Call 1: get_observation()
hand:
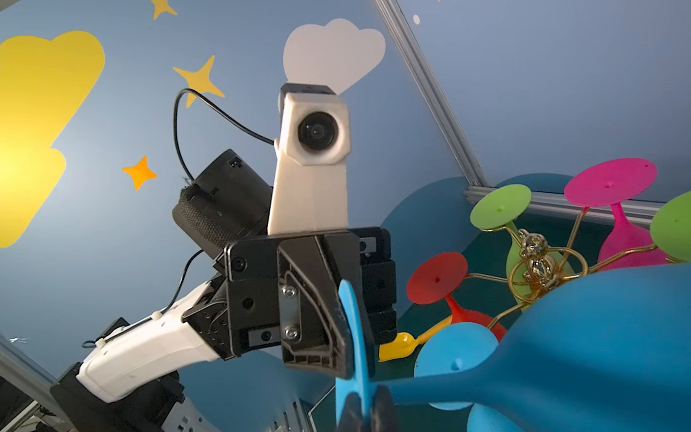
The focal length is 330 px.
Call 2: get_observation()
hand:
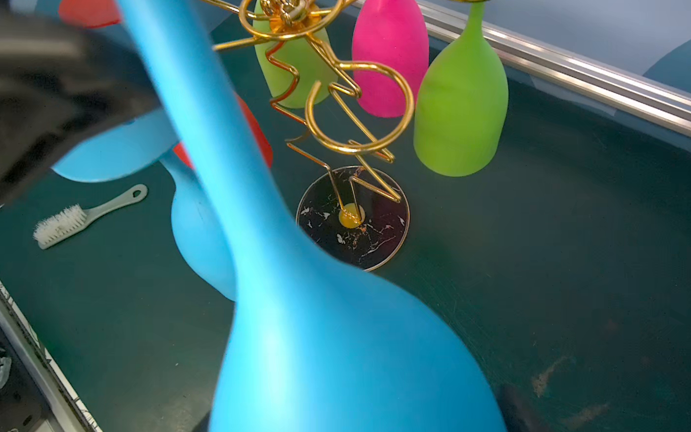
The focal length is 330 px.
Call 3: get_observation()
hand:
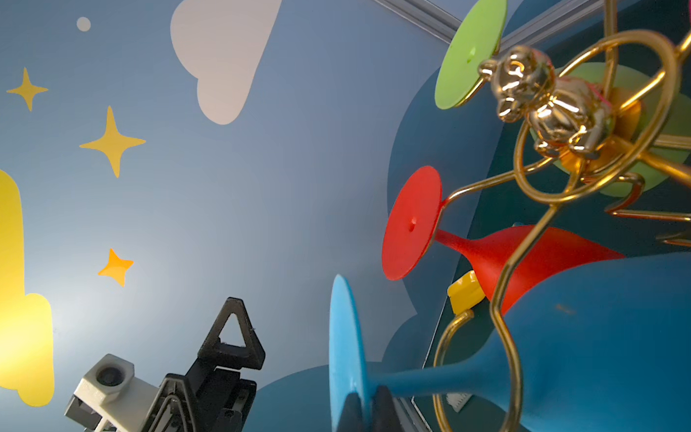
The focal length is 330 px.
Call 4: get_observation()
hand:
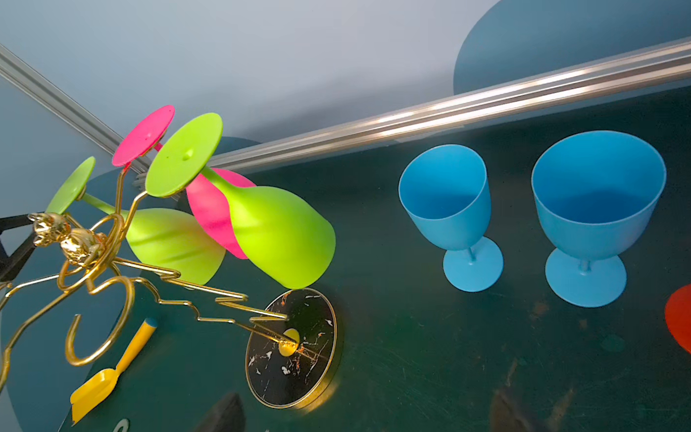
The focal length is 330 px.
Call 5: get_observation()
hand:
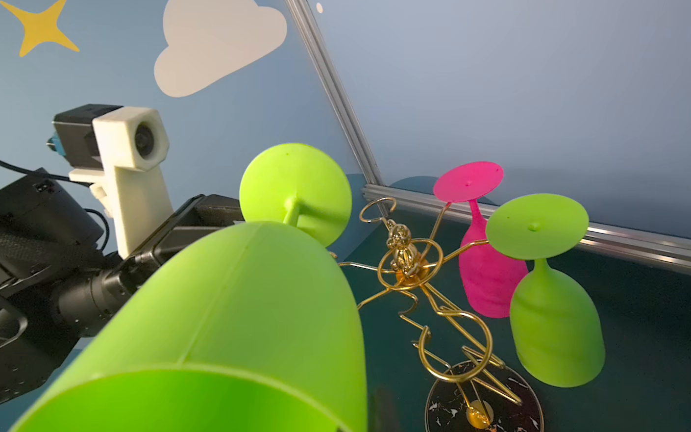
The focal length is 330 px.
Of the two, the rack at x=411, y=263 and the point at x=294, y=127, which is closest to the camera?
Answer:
rack at x=411, y=263
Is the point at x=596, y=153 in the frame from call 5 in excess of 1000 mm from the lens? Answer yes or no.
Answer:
No
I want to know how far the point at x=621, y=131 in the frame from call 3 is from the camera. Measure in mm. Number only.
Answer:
119
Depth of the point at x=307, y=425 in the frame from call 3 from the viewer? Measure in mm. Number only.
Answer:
728
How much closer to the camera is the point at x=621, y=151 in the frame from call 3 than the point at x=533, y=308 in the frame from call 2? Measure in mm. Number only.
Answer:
264
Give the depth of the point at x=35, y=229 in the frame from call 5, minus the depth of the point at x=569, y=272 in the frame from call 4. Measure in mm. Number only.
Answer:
-112
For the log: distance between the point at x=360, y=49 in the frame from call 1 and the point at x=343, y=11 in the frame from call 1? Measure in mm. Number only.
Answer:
85
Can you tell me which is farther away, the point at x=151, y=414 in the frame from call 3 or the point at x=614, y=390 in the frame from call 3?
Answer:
point at x=151, y=414 in the frame from call 3
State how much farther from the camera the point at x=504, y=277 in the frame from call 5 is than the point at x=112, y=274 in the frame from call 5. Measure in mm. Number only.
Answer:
155
